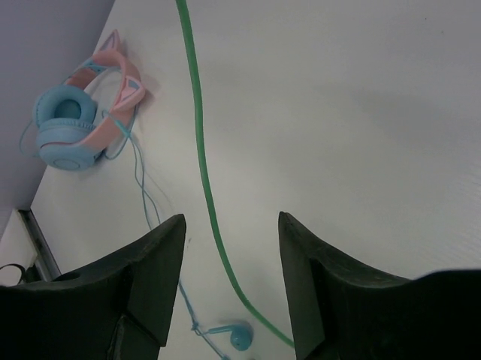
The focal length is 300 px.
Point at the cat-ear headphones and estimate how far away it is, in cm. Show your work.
Pixel: (71, 142)
Endpoints: (39, 154), (136, 68)
Size in the image = √((136 − 39)² + (154 − 68)²) = 130 px
Real size ≈ 17.5 cm
Depth = focal length × real size / size in the image = 300 × 17.5 / 130 = 40.4 cm
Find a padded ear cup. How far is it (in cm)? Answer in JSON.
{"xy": [64, 101], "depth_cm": 45.1}
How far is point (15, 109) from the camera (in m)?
0.562
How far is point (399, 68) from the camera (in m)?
0.205
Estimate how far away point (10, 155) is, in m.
0.588
